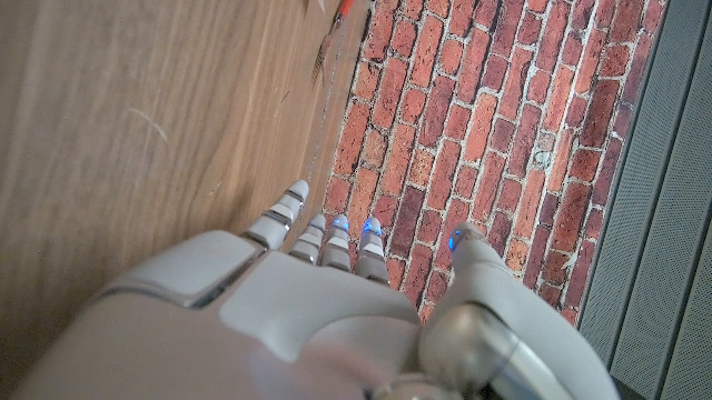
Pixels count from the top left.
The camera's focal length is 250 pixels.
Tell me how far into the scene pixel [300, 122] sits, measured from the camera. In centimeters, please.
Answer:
around 29.1 cm
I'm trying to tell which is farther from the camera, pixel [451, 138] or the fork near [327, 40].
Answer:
pixel [451, 138]
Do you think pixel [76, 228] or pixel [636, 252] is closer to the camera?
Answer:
pixel [76, 228]
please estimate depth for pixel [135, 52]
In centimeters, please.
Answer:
around 8.0 cm
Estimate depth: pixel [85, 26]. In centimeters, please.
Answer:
around 6.5 cm
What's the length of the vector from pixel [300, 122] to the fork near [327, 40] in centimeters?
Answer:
around 11.1 cm
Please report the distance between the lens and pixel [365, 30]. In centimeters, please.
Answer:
around 67.0 cm
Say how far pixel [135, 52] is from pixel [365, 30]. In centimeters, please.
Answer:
around 71.9 cm
